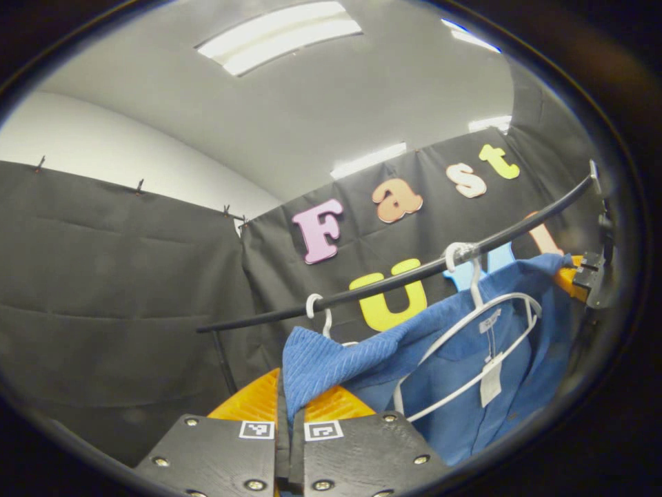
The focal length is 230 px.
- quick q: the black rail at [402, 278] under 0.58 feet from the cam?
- No.
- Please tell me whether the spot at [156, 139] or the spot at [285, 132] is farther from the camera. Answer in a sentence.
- The spot at [285, 132] is further.
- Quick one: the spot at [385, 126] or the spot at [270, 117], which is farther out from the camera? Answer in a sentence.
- The spot at [385, 126] is deeper.
